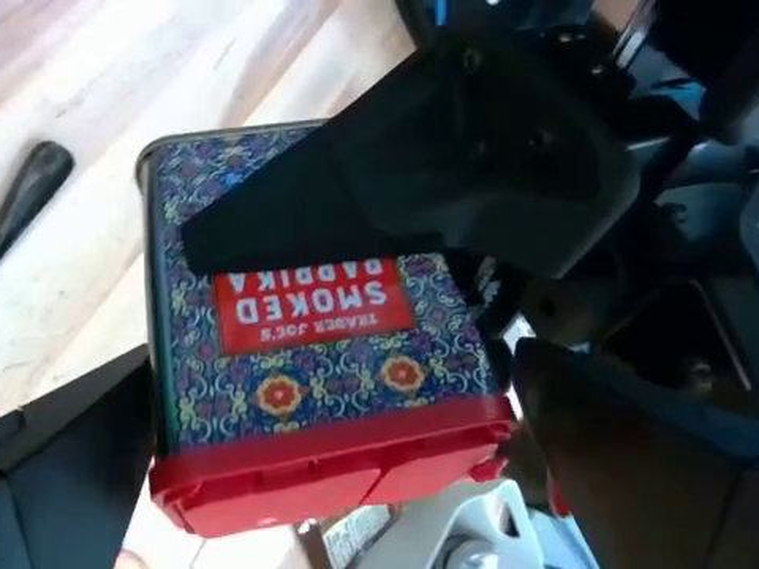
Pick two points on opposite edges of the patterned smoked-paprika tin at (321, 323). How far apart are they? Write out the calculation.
Physical size: about 5.9 cm
Opposite edges: (151, 340), (465, 309)
Size in the image = sqrt((465 - 151)^2 + (340 - 309)^2) = 316 px
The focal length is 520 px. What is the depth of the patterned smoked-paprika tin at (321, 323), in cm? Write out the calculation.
Depth = focal length * physical size / size in the image = 520 * 5.9 / 316 = 9.7 cm
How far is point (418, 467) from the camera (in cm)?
9.2
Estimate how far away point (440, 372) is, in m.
0.092
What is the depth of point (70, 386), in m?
0.083
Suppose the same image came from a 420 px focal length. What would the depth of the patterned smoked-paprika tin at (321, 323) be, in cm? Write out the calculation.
Depth = focal length * physical size / size in the image = 420 * 5.9 / 316 = 7.8 cm
